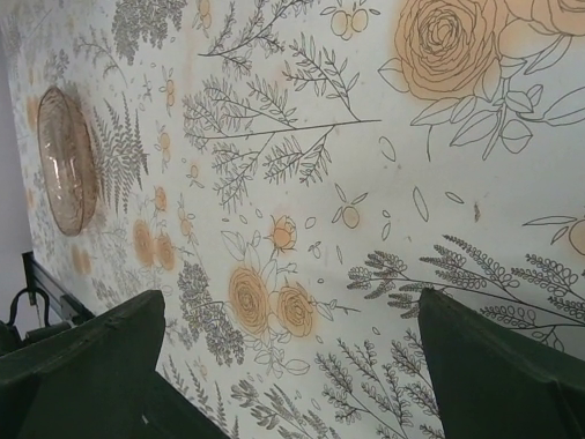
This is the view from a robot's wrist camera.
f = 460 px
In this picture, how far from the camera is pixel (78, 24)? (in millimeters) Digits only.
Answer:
414
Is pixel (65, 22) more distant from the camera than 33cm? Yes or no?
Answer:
Yes
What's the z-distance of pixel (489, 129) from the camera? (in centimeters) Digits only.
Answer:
14.1
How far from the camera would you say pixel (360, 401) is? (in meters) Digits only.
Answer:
0.201
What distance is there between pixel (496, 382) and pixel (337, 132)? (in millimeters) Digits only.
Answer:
124
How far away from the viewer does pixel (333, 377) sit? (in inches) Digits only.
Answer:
8.4
